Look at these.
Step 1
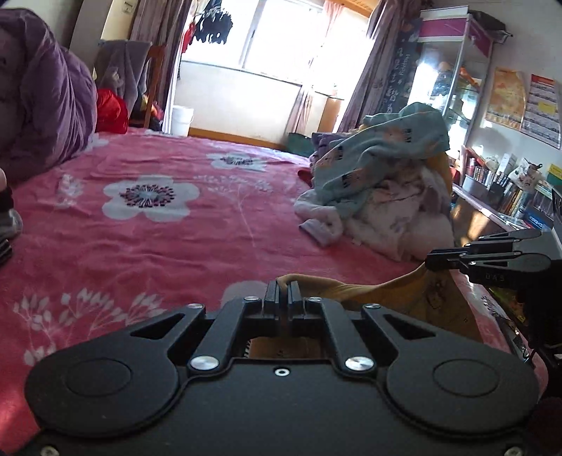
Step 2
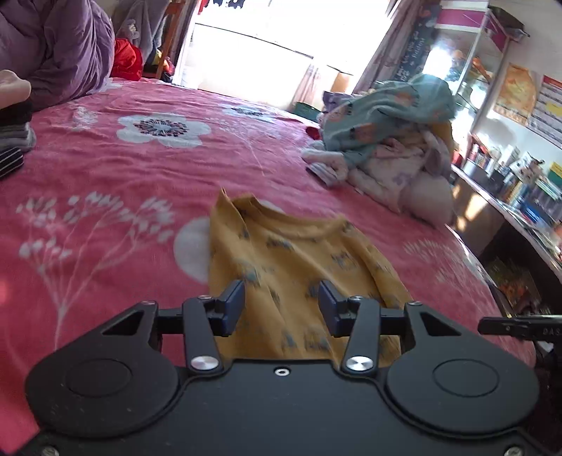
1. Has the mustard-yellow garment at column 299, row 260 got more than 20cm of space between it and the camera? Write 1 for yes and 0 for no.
1
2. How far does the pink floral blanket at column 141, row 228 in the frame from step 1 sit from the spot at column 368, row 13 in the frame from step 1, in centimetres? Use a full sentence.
The vector from the spot at column 368, row 13 in the frame from step 1 to the pink floral blanket at column 141, row 228 in the frame from step 1 has a length of 400cm.
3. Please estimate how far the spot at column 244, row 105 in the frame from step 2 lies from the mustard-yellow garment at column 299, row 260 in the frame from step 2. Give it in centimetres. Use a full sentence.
Measured point to point, the spot at column 244, row 105 in the frame from step 2 and the mustard-yellow garment at column 299, row 260 in the frame from step 2 are 86cm apart.
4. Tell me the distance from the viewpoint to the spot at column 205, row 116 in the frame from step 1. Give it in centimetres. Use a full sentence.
Seen from the camera, the spot at column 205, row 116 in the frame from step 1 lies at a depth of 320cm.
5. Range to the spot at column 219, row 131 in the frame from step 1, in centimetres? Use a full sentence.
Looking through the camera, the spot at column 219, row 131 in the frame from step 1 is about 334cm away.
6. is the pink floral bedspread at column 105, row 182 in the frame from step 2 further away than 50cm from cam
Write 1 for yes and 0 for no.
0
